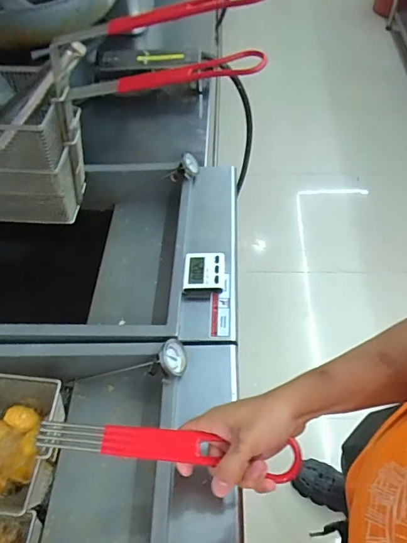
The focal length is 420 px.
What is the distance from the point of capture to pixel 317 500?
1.22 m

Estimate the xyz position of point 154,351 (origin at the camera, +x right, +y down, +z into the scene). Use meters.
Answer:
(-0.071, 0.114, 0.598)

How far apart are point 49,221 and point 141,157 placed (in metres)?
0.47

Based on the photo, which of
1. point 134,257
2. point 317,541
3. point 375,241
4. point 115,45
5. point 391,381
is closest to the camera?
point 391,381

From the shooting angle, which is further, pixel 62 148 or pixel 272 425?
pixel 62 148

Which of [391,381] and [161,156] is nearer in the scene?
[391,381]

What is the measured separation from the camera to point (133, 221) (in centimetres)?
86.7

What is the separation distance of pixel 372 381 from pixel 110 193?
679 mm

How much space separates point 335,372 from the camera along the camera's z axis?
420 millimetres

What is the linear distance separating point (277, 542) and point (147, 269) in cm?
90.1

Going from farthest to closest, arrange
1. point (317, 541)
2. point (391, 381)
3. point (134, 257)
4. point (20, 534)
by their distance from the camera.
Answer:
point (317, 541) → point (134, 257) → point (20, 534) → point (391, 381)

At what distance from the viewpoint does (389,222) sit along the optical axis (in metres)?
1.81

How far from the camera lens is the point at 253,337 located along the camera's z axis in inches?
73.14

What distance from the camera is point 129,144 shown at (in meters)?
1.14

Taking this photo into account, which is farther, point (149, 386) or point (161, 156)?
point (161, 156)

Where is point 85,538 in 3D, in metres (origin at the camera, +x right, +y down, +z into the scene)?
(-0.153, 0.346, 0.540)

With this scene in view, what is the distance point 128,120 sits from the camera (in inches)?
43.33

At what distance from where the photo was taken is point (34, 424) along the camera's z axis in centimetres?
65.2

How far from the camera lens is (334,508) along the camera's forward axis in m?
1.20

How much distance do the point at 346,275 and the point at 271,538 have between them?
1.01 metres

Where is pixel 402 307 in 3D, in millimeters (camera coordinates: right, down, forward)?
(850, 151, 1772)

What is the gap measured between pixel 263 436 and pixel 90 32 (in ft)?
3.25

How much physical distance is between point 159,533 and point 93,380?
0.27m
